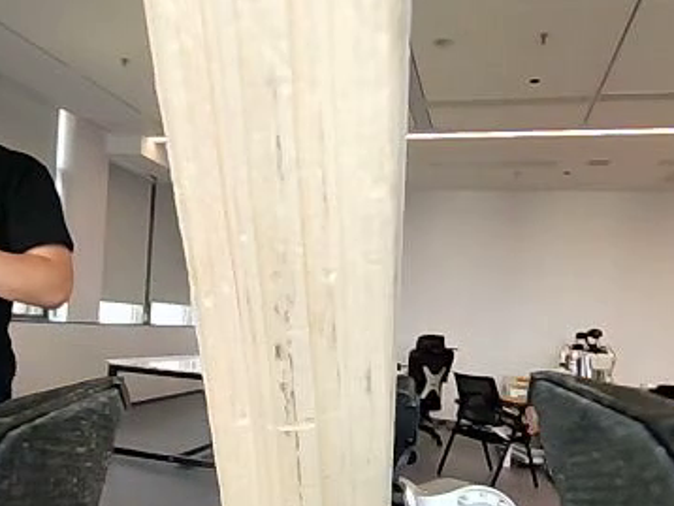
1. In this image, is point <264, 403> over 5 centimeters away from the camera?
yes
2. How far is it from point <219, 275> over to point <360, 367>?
In the real scene, point <219, 275> and point <360, 367> are separated by 3.2 centimeters, point to point.
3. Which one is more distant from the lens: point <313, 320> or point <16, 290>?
Seen from the camera, of point <313, 320> and point <16, 290> the further one is point <16, 290>.
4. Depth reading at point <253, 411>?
The camera sees point <253, 411> at a depth of 11.3 centimeters.
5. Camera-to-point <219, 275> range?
From the viewpoint of this photo, point <219, 275> is 10.5 centimeters away.
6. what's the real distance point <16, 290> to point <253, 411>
The straight-line distance between point <16, 290> and point <253, 411> is 113.8 centimeters.
